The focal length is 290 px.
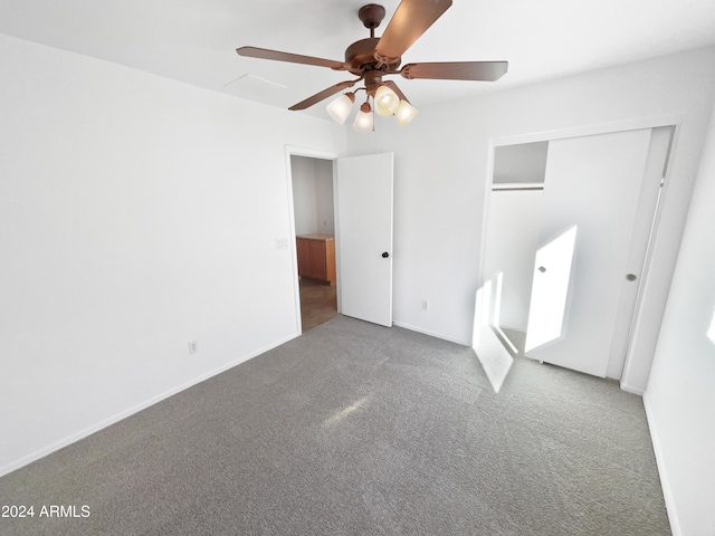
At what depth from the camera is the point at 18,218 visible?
5.19 ft

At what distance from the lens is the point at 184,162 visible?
2188 mm

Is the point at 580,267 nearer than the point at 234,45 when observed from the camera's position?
No

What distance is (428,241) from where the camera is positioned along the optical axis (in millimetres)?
3023

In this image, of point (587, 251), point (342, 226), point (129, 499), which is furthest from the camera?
point (342, 226)

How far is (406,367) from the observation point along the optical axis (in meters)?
2.61

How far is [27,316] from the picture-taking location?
1653 millimetres

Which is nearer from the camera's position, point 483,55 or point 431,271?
point 483,55

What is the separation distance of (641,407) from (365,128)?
273 cm

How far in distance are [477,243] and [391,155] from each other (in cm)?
125

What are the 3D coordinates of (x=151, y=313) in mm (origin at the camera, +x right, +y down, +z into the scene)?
(-1533, 336, 2129)

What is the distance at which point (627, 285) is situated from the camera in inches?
86.3

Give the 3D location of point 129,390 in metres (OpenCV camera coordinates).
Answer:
(-1.66, 0.89, 2.08)

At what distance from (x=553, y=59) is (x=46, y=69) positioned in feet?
9.95

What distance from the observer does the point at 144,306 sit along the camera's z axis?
209cm

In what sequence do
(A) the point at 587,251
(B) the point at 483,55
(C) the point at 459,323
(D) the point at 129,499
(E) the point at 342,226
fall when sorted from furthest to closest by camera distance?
(E) the point at 342,226 → (C) the point at 459,323 → (A) the point at 587,251 → (B) the point at 483,55 → (D) the point at 129,499

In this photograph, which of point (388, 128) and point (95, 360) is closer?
point (95, 360)

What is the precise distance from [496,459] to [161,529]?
1.78 metres

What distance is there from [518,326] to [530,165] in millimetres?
1816

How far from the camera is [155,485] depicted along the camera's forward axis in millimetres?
1570

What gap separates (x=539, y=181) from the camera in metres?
3.11

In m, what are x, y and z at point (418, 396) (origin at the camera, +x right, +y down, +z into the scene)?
(0.47, 1.00, 2.22)

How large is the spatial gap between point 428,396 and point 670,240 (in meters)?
2.00
